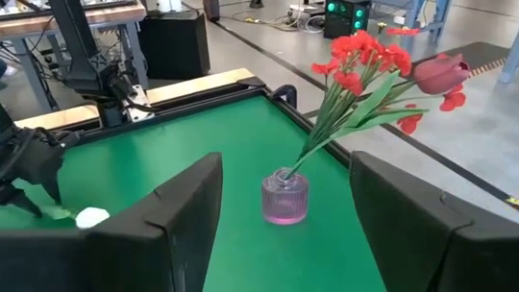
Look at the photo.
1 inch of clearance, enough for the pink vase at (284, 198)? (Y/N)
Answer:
N
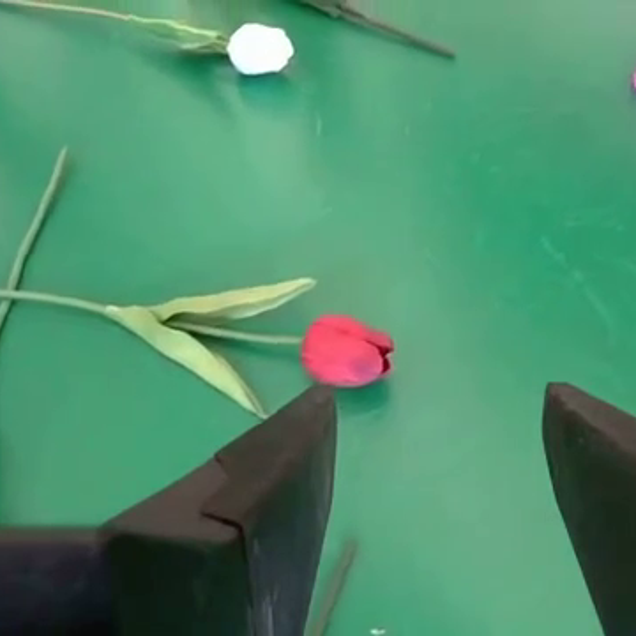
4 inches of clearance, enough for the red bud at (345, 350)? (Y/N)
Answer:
Y
